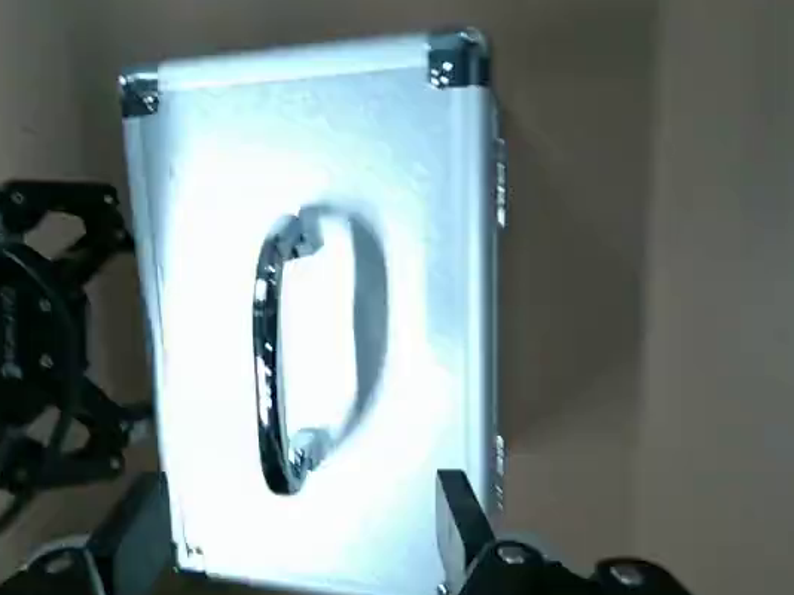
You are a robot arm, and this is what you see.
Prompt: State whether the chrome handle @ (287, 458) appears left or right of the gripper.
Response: left

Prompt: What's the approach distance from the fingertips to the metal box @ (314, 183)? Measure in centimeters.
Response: 8.4 cm

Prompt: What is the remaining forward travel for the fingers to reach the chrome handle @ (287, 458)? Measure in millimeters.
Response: 57 mm

